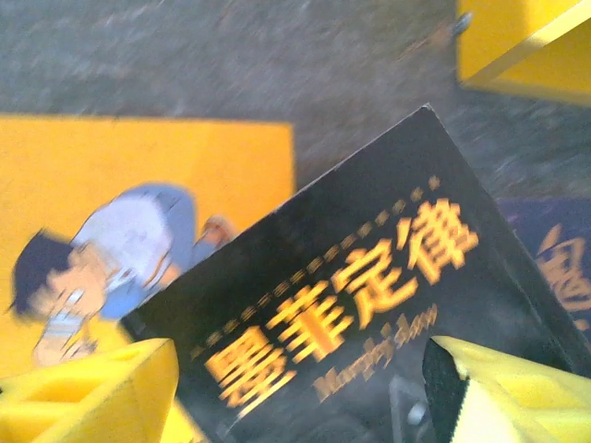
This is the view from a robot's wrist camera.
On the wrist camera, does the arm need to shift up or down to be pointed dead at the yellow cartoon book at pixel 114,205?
up
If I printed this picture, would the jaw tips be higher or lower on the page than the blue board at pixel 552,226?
lower
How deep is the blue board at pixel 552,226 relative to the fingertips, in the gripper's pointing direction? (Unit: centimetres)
9.9
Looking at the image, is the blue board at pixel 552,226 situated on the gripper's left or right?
right
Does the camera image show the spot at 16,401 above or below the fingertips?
below
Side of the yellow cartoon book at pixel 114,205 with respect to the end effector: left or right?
left
